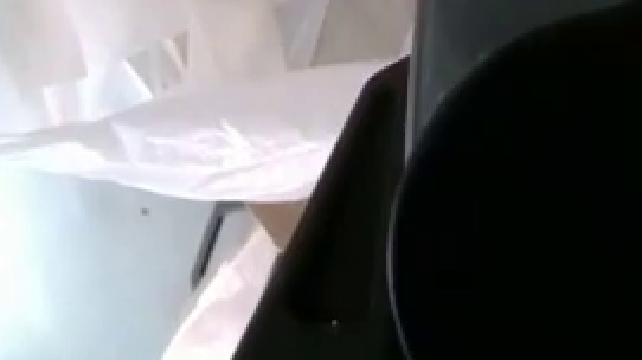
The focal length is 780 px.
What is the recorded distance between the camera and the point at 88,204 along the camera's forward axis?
59.70 inches

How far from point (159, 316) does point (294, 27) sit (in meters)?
1.21

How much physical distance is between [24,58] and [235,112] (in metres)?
0.09

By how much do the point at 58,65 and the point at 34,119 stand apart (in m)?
0.02

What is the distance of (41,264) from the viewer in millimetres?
1620

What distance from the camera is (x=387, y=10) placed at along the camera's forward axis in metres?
0.28

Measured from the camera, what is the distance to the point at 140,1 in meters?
0.28

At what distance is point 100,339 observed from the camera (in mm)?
1545

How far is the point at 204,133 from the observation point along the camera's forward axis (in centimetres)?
21.0

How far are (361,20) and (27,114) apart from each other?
11.3cm

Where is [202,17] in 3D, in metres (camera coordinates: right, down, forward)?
(-0.041, -0.059, 0.288)

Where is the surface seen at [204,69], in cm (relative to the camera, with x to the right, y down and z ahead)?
(-4.0, -4.1, 29.1)

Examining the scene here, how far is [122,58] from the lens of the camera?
278mm

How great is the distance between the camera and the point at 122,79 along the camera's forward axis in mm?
279

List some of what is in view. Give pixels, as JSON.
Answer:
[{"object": "held container", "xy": [628, 247]}]
